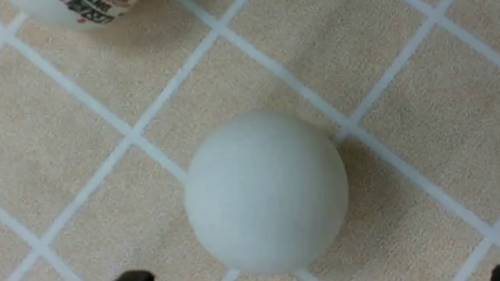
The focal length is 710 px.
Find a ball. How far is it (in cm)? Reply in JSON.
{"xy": [265, 191], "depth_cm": 15.8}
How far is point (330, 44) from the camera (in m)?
0.200
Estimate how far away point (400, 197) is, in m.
0.192
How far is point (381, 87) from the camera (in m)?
0.197
